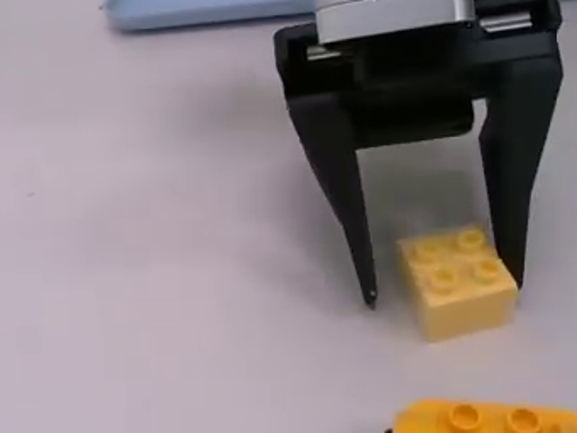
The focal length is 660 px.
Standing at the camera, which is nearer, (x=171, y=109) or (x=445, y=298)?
(x=445, y=298)

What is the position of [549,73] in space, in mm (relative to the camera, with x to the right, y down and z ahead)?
(83, -45, 214)

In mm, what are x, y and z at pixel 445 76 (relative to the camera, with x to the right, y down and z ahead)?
(51, -45, 218)

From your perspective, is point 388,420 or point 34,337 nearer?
point 388,420

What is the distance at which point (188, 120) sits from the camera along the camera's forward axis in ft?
1.260

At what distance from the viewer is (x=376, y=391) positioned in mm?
226

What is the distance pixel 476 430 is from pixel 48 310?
182 millimetres

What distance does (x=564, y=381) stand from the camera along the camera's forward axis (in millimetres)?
219

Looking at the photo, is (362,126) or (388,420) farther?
(362,126)

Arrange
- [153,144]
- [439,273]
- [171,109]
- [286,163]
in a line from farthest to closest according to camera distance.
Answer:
[171,109] → [153,144] → [286,163] → [439,273]

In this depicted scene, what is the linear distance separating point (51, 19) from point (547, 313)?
455mm

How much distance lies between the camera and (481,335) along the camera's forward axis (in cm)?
23.8

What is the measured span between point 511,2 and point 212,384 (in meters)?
0.167

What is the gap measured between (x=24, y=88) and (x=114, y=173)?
0.141 meters

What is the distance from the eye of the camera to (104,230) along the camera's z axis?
315 mm

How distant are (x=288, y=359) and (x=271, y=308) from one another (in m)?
0.027

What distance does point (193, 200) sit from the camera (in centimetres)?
32.4

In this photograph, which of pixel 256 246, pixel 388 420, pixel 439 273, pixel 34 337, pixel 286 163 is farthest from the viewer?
pixel 286 163

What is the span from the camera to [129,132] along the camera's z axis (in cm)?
38.3

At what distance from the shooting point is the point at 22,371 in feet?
0.831

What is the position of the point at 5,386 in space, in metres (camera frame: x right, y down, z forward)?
(-0.109, 0.066, 0.248)

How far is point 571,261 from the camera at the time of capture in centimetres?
26.1

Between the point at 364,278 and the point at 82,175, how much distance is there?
0.183 metres
